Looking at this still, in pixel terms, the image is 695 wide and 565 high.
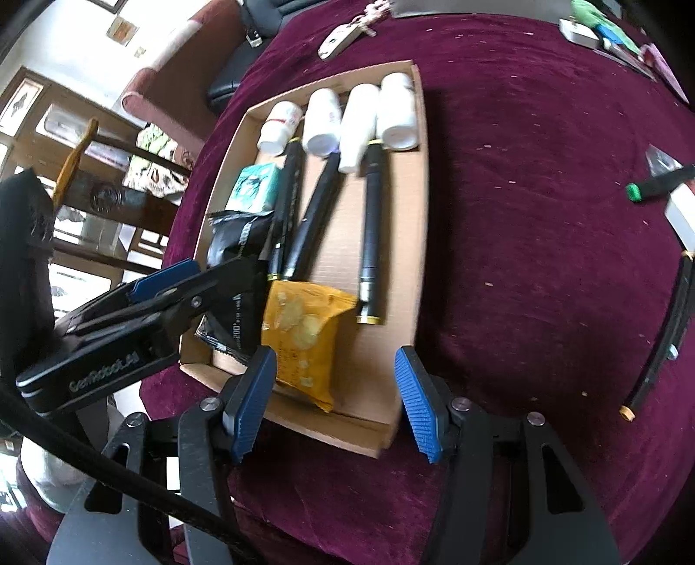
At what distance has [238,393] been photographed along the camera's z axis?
3.26 inches

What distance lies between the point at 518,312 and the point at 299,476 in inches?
7.89

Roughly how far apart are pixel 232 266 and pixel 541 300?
177 mm

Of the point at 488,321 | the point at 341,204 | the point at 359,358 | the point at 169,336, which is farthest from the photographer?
the point at 341,204

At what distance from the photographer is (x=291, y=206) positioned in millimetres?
211

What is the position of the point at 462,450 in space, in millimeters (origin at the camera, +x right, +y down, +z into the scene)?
(35, 44, 56)

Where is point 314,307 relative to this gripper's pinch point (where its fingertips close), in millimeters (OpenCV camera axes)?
(-13, -23, 36)

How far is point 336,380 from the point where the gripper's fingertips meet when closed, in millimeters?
53

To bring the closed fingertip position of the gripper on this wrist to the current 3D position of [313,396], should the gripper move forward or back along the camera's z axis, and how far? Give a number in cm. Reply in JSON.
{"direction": "forward", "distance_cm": 2.8}

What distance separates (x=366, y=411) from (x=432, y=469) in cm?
6.2

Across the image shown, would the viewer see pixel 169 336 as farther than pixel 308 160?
No

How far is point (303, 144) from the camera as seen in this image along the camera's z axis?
0.204m

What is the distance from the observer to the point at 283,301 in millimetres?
174

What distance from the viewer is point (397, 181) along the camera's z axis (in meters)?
0.182

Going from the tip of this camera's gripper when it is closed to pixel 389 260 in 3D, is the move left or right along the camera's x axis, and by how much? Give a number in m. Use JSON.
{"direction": "right", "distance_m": 0.035}

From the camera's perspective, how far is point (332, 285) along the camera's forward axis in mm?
191

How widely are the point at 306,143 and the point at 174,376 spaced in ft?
0.928

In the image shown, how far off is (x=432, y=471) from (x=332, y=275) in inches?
6.13

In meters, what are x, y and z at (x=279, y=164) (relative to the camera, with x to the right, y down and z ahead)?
(-0.056, -0.122, 0.246)

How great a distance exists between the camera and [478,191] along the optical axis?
160 millimetres

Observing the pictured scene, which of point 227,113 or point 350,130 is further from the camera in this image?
point 227,113

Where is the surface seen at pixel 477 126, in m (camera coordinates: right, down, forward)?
(0.115, -0.128, 0.166)

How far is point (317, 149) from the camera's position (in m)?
0.204

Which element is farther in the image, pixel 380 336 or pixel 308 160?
pixel 308 160

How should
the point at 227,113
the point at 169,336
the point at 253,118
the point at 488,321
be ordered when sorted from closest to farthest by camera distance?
the point at 169,336 → the point at 488,321 → the point at 253,118 → the point at 227,113

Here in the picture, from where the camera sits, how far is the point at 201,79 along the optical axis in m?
0.901

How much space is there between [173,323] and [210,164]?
0.294 meters
